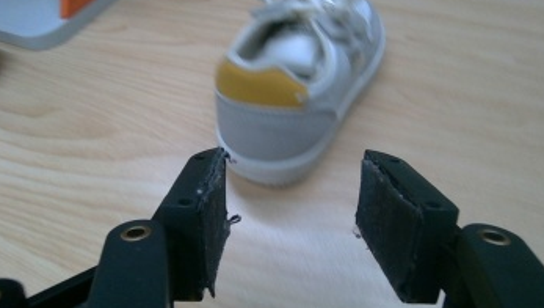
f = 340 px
Query: Say the depth of point [63, 47].
A: 10.4 inches B: 22.1 inches C: 47.2 inches
Result: A
Query: Please determine how far apart point [524, 5] and point [74, 249] are.
A: 33.2 inches B: 50.3 inches C: 14.5 inches D: 22.0 inches
Result: C
Query: what depth is point [452, 167] at
A: 31.7 inches B: 15.5 inches C: 3.7 inches D: 7.6 inches
Result: D
Query: which one closer to camera, point [524, 5] or point [436, 197]?
A: point [524, 5] B: point [436, 197]
Result: B
Query: Say which is more distant from the camera: point [74, 249] or point [99, 173].
A: point [74, 249] B: point [99, 173]
Result: B
Query: Could you estimate how far point [234, 192] is from the camera?
A: 7.3 inches B: 4.2 inches
Result: A
Query: Measure point [234, 192] to point [436, 197], straight line.
A: 11.5 inches B: 4.8 inches C: 3.1 inches D: 7.4 inches
Result: B
Query: In the actual world, point [452, 167] is how far from point [99, 173]?
A: 7.9 inches B: 13.4 inches
Result: A
